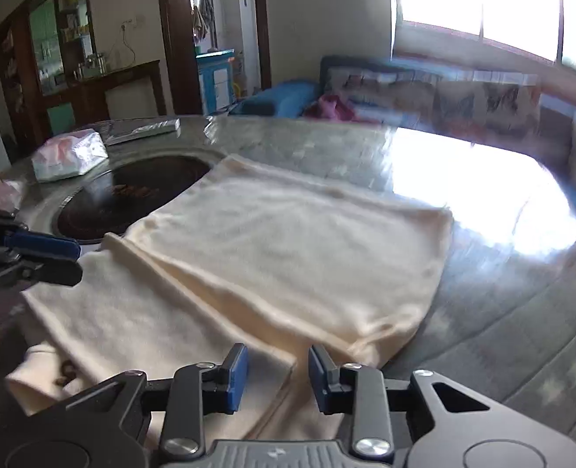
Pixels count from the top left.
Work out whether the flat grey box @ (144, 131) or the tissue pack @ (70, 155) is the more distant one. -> The flat grey box
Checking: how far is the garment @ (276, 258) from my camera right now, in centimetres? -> About 25.6cm
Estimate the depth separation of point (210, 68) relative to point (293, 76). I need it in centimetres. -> About 95.4cm
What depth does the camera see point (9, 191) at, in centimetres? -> About 37.5cm
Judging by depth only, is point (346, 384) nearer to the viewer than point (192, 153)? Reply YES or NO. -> YES
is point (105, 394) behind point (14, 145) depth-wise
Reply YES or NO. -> NO
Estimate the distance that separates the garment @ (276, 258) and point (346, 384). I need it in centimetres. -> About 17.0cm
